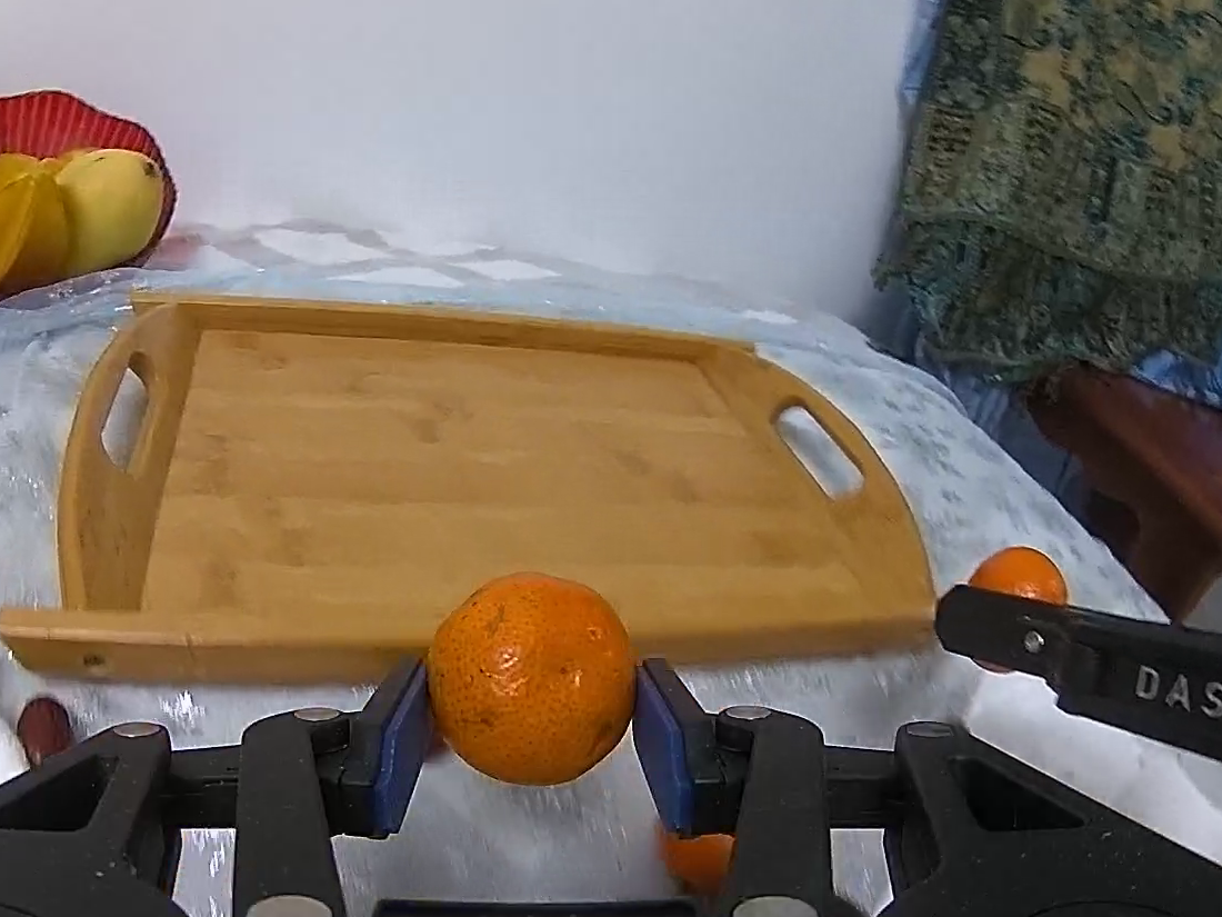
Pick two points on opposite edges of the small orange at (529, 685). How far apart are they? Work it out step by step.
Physical size ~ 3.7 cm
Edge pixels: (525, 783), (535, 573)
Size in the image = sqrt((535 - 525)**2 + (783 - 573)**2) = 210 px
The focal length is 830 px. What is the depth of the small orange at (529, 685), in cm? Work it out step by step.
Depth = focal length * physical size / size in the image = 830 * 3.7 / 210 = 14.6 cm
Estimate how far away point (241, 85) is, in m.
0.637
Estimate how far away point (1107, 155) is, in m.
0.698
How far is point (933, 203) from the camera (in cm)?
73.0
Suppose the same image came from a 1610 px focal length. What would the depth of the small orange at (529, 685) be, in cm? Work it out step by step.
Depth = focal length * physical size / size in the image = 1610 * 3.7 / 210 = 28.4 cm
